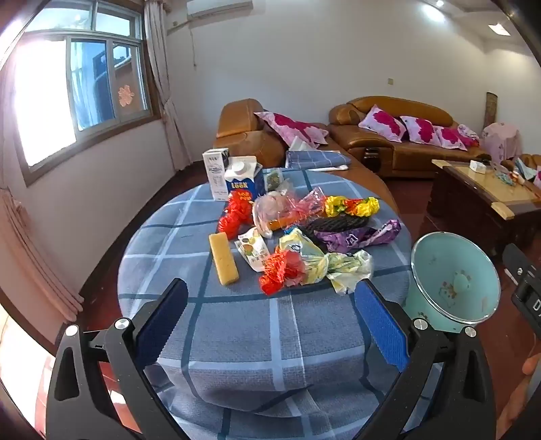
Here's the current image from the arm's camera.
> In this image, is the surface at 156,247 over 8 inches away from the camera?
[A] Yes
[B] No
[A]
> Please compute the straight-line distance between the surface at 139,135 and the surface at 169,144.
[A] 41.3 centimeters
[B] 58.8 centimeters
[B]
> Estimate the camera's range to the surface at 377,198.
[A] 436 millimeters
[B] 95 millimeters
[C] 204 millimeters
[A]
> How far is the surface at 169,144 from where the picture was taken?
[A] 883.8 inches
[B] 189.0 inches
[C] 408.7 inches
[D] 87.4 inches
[D]
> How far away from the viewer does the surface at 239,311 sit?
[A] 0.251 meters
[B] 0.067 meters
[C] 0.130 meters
[A]
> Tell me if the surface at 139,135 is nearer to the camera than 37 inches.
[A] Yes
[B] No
[B]
